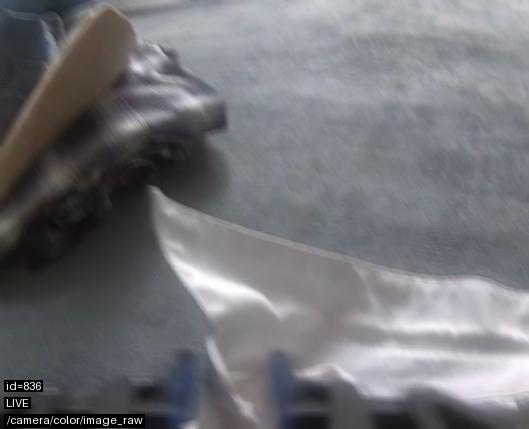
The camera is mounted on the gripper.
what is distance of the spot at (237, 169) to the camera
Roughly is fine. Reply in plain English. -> The depth is 32 cm.
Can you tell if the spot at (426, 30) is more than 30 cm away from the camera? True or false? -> True
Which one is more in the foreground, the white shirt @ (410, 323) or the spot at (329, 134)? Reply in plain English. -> The white shirt @ (410, 323) sits closer.
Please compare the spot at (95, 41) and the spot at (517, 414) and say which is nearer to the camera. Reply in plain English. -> The spot at (517, 414) is closer to the camera.
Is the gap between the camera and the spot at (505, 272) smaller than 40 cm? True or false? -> True
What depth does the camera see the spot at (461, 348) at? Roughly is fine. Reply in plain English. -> About 19 cm from the camera.
